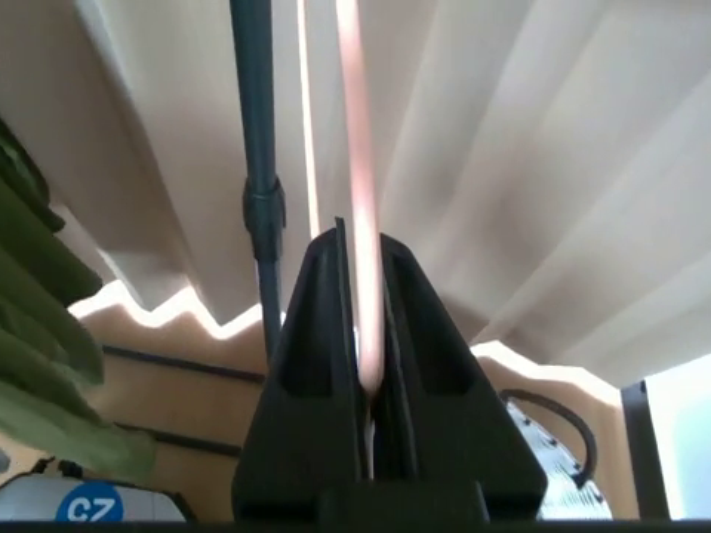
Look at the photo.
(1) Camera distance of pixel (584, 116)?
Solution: Looks like 521 millimetres.
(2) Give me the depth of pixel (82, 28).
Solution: Its depth is about 406 millimetres.
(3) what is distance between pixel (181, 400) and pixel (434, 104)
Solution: The distance is about 830 millimetres.
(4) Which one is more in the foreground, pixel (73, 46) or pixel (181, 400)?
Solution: Pixel (73, 46) is closest.
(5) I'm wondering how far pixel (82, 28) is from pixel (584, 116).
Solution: About 497 millimetres apart.
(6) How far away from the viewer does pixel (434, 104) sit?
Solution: Roughly 513 millimetres from the viewpoint.
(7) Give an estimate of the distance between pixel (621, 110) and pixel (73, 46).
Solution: About 540 millimetres apart.
